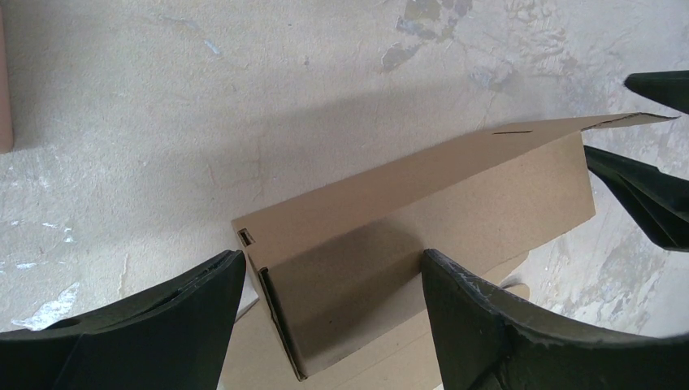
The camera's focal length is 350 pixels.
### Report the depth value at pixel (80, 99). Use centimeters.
About 16.6 cm.

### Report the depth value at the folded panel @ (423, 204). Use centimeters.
About 14.8 cm.

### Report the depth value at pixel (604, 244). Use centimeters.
About 37.3 cm.

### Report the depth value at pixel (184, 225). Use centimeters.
About 19.4 cm.

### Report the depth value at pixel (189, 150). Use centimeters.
About 19.0 cm.

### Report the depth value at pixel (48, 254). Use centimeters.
About 17.0 cm.

